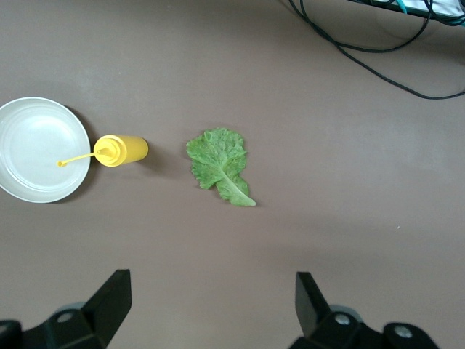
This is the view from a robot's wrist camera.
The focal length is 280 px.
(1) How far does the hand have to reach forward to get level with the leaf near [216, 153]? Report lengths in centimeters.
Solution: It's 39.0 cm.
